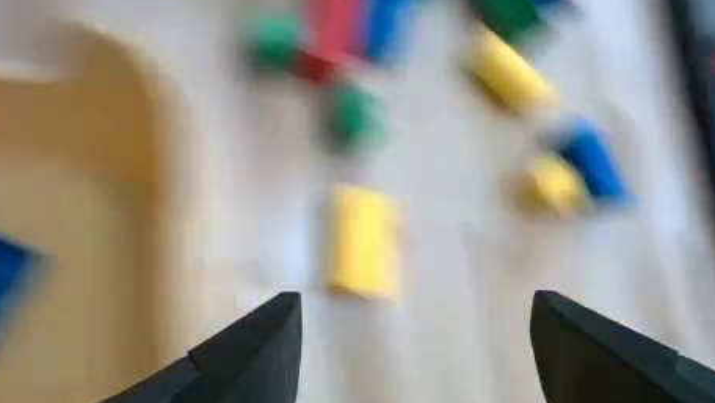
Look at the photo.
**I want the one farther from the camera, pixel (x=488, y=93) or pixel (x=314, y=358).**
pixel (x=488, y=93)

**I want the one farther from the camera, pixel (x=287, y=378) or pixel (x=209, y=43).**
pixel (x=209, y=43)

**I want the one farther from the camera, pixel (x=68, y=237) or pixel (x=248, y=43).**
pixel (x=248, y=43)

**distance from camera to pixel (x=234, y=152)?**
about 31.5 centimetres

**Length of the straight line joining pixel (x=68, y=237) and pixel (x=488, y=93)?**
about 29.5 centimetres

